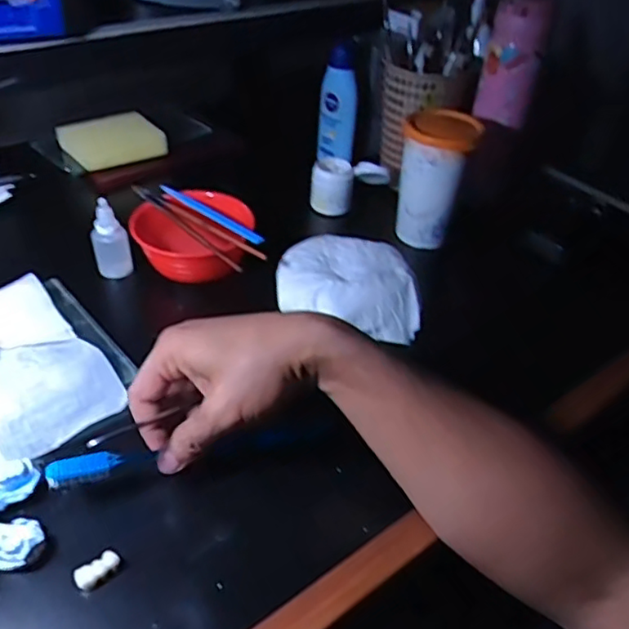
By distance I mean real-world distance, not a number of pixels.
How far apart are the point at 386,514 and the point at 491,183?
16.80 inches

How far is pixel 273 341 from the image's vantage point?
362 mm

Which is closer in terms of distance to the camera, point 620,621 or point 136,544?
point 620,621

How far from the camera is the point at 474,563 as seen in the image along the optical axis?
14.48 inches

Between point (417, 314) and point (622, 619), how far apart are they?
0.864 ft

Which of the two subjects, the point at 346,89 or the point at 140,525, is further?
the point at 346,89

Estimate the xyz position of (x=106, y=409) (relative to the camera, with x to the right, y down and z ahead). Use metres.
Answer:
(-0.153, 0.070, 0.446)

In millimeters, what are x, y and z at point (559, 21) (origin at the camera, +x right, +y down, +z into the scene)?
(447, -536, 1104)

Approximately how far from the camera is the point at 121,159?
0.731 metres

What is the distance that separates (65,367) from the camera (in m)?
0.457

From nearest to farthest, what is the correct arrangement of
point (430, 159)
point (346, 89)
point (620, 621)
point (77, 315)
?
point (620, 621)
point (77, 315)
point (430, 159)
point (346, 89)

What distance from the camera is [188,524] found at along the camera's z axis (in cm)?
38.8

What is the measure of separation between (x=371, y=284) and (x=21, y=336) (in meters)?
0.285

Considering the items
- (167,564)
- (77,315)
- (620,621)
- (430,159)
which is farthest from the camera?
(430,159)

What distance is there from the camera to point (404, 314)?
1.703 feet

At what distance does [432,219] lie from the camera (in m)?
0.615

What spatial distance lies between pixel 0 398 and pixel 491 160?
1.790 ft

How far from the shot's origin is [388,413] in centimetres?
36.3

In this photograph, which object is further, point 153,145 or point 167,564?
point 153,145

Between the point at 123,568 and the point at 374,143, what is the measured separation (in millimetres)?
587

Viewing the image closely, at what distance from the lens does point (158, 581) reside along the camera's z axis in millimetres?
360

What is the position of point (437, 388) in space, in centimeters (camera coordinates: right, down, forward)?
(7.3, 4.4, 36.0)

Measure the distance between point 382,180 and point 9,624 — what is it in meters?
0.519
